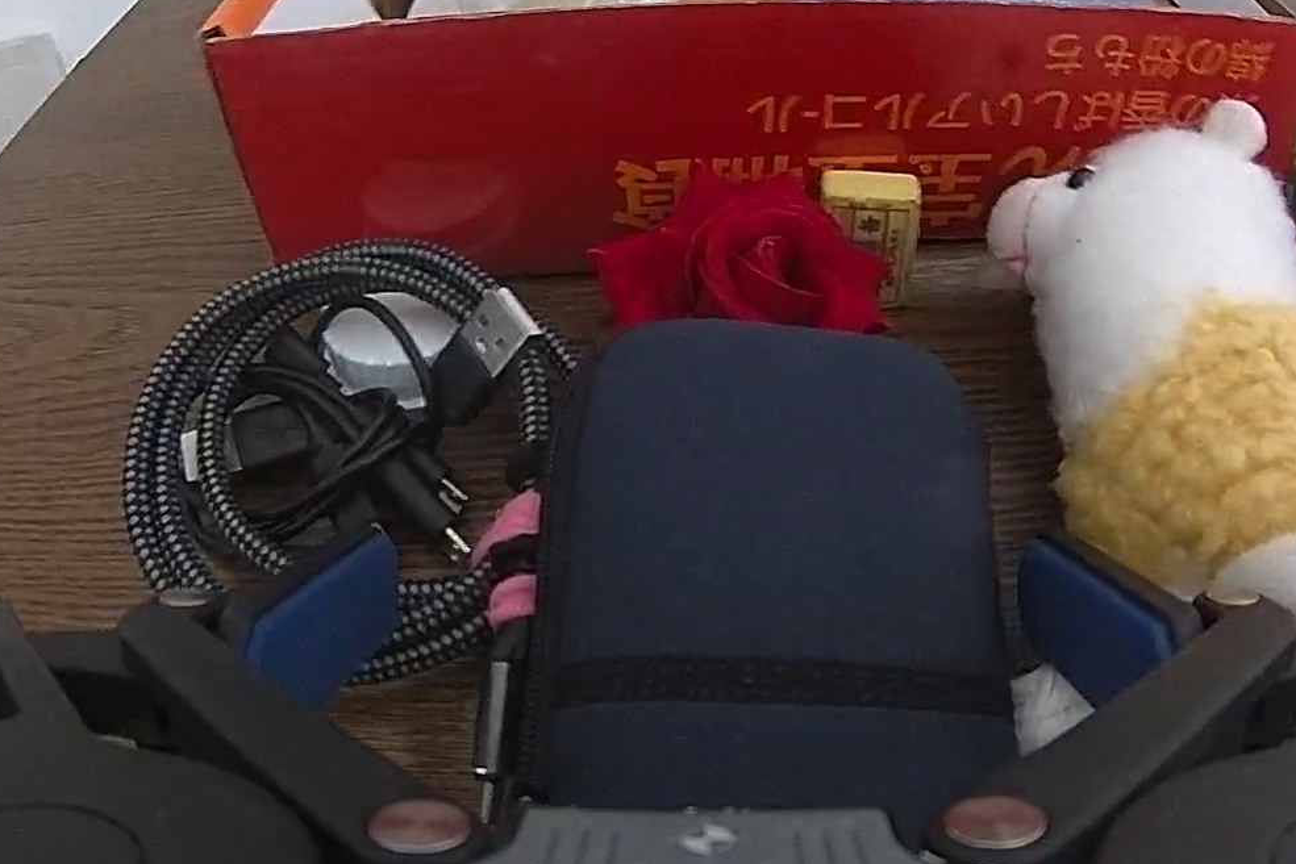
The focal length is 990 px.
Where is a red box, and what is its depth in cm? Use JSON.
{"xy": [720, 157], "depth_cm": 21.2}
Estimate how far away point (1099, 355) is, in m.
0.151
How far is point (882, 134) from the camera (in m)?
0.210
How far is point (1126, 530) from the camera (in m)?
0.130
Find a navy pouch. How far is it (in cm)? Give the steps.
Location: (771, 564)
Endpoints: (541, 561), (996, 577)
Size in the image = sqrt((996 - 541)^2 + (577 - 561)^2) = 455 px
True size ≈ 6.6 cm
Distance = focal length * true size / size in the image = 990 * 6.6 / 455 = 14.4 cm
